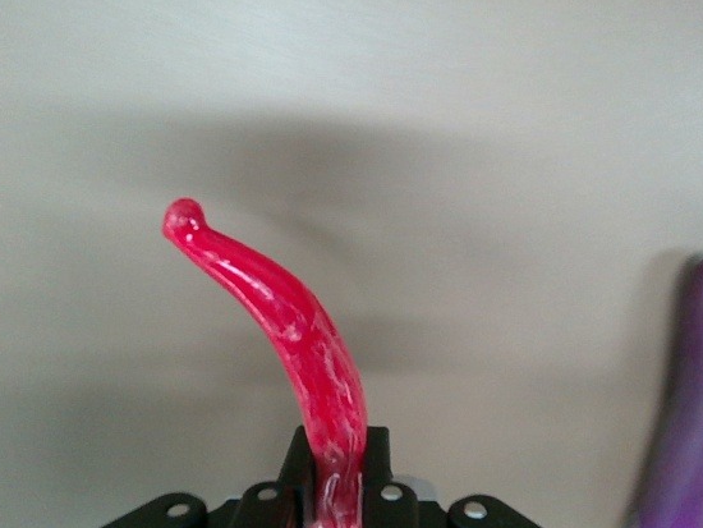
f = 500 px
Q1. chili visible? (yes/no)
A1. yes

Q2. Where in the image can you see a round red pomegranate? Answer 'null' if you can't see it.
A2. null

